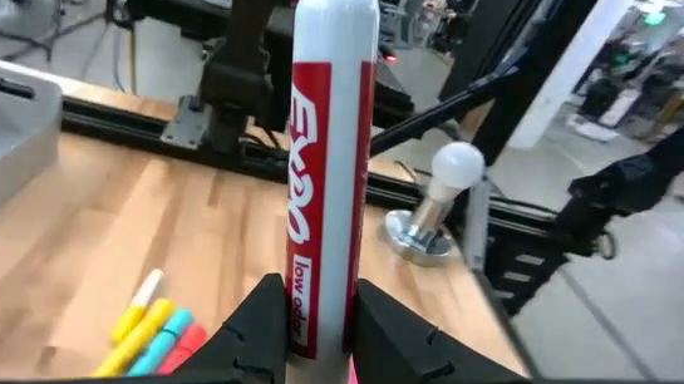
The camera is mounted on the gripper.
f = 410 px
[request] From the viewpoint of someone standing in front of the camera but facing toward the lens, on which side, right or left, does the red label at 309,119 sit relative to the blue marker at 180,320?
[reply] left
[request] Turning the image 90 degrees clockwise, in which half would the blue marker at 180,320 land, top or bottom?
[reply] top
